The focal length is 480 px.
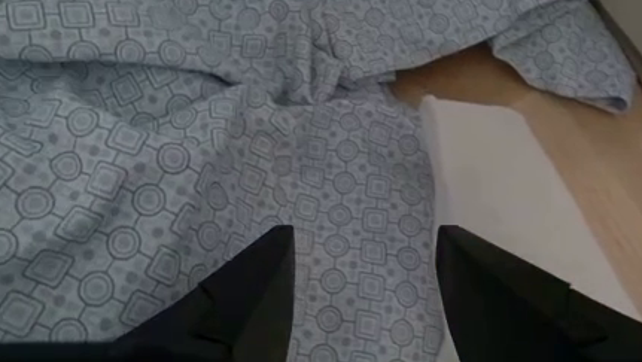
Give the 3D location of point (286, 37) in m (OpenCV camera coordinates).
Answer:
(-0.011, -0.045, 0.149)

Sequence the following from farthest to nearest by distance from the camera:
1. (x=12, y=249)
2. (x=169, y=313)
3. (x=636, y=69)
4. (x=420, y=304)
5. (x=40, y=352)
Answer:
(x=636, y=69) → (x=420, y=304) → (x=12, y=249) → (x=169, y=313) → (x=40, y=352)

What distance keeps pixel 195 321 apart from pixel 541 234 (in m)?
0.105

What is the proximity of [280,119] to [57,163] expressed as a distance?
0.191ft

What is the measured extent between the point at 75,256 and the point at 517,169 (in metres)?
0.119

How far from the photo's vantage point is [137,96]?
11.9 cm

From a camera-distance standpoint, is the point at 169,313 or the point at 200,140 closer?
the point at 169,313

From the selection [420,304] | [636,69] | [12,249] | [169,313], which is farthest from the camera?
[636,69]

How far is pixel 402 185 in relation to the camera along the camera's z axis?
0.485 feet

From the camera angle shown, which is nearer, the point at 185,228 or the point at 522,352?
the point at 522,352

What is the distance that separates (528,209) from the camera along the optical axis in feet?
0.451

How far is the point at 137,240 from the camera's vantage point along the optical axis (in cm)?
10.7

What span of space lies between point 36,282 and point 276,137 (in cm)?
6.8

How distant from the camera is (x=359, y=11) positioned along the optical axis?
17.0 cm

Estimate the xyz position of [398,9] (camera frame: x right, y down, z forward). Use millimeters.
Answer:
(28, -63, 175)

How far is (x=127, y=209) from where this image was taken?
0.107m

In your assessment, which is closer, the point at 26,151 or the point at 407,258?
the point at 26,151

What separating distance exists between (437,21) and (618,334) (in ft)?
0.455

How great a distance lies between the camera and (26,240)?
0.100m

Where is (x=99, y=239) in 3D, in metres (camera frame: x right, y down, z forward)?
(-0.048, 0.013, 0.105)

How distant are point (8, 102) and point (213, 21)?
0.180 feet

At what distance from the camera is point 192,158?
0.363 ft

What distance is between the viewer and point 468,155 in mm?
142
